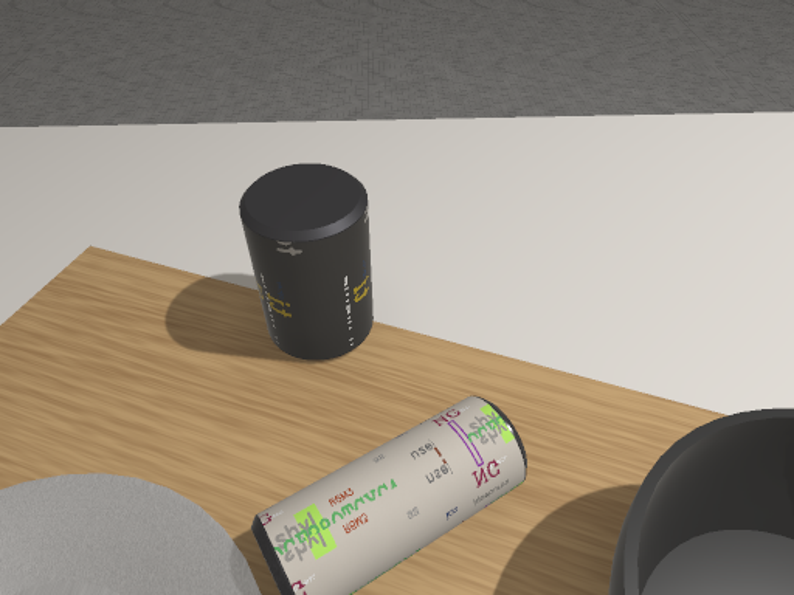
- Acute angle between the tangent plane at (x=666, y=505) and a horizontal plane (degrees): 73°
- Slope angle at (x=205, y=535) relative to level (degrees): 25°
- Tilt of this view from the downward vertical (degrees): 45°
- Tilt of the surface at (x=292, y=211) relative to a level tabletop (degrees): 0°
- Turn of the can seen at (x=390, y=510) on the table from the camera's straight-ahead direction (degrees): 58°
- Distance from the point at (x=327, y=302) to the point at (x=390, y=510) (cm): 13.1 cm
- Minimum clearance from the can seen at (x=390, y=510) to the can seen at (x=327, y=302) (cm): 8.6 cm
